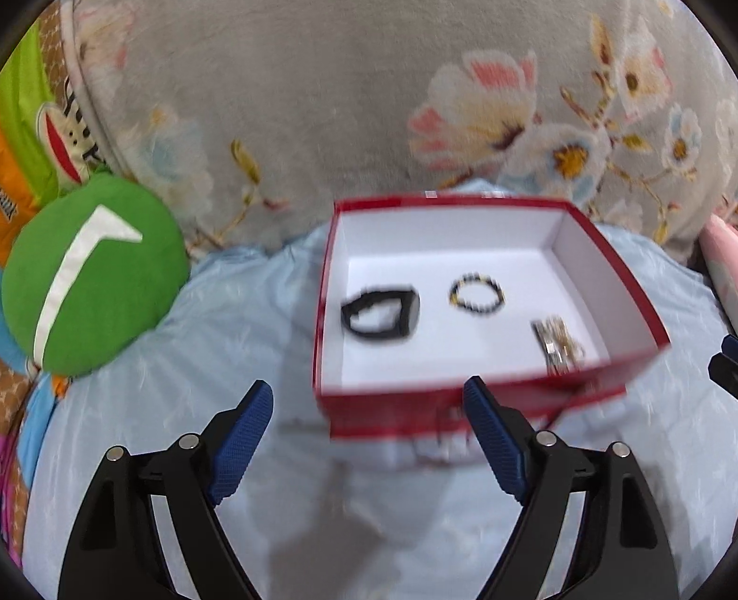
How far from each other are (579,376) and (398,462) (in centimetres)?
15.7

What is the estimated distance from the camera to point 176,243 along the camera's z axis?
0.391 m

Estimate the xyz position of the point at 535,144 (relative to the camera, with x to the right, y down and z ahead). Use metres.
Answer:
(0.237, -0.220, 0.320)

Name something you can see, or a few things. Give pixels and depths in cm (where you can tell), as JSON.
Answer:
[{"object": "black watch", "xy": [383, 314], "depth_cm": 31.9}, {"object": "pearl necklace", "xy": [558, 344]}, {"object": "grey floral blanket", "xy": [365, 88], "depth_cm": 27.0}, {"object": "black bead bracelet", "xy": [478, 294]}, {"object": "green round cushion", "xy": [92, 274]}]

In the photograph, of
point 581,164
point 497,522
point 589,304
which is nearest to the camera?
point 497,522

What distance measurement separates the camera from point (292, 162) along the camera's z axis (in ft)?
1.110

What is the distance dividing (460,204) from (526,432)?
30.9cm

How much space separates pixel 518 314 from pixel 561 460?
0.275m

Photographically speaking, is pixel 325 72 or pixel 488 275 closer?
pixel 325 72

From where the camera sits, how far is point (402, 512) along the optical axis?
17.5cm

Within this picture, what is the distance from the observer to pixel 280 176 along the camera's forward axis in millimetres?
352

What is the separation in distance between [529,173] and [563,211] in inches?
3.17

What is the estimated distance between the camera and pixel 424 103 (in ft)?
0.934

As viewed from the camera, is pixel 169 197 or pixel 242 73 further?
pixel 169 197

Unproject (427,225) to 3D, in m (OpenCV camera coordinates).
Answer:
(0.074, -0.094, 0.354)

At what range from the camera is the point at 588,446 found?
0.188 meters

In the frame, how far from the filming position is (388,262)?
38.2cm

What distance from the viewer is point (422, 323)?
12.09 inches
